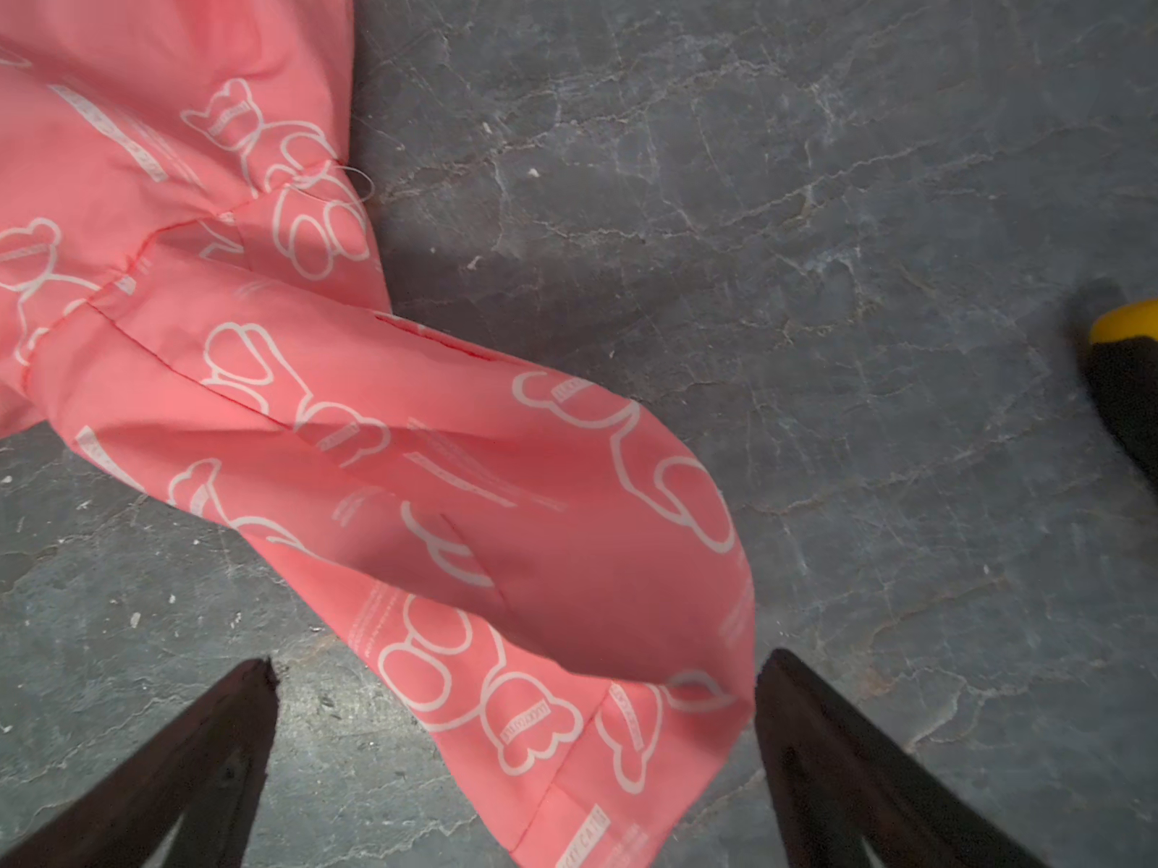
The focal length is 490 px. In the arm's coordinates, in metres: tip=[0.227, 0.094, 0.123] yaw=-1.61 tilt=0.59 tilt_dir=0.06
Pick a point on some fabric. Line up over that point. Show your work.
Fabric: pixel (103, 260)
Spot straight below the gripper: (531, 586)
Error right in the picture ≈ -0.158 m
Error up in the picture ≈ 0.115 m
Picture right, in the arm's axes = (cos(yaw), sin(yaw)) = (cos(-1.61), sin(-1.61)) = (-0.039, -0.999)
Picture up, in the arm's axes = (-sin(yaw), cos(yaw)) = (0.999, -0.039)
Move = error right × picture right + error up × picture up = -0.158 × (-0.039, -0.999) + 0.115 × (0.999, -0.039) = (0.121, 0.153) m
New position = tip + move = (0.227, 0.094) + (0.121, 0.153) = (0.348, 0.247) m
Distance to move = √(0.121² + 0.153²) = 0.195 m
Lined up before the move (within 0.02 m)? 0.195 ≥ 0.02, so no
